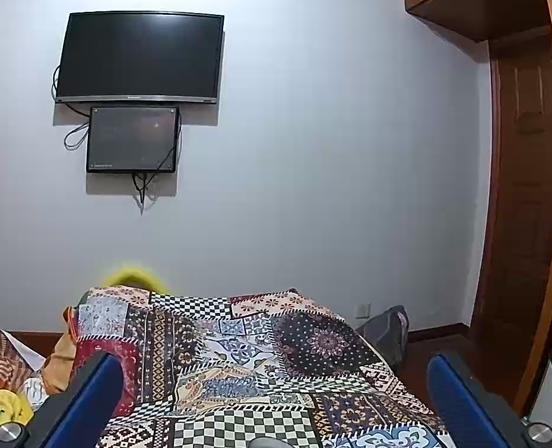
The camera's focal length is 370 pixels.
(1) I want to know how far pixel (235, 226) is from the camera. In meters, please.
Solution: Estimated at 1.71 m.
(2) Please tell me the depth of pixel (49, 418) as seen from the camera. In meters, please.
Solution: Estimated at 0.07 m.
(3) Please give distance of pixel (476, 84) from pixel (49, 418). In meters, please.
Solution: About 2.61 m, straight-line.
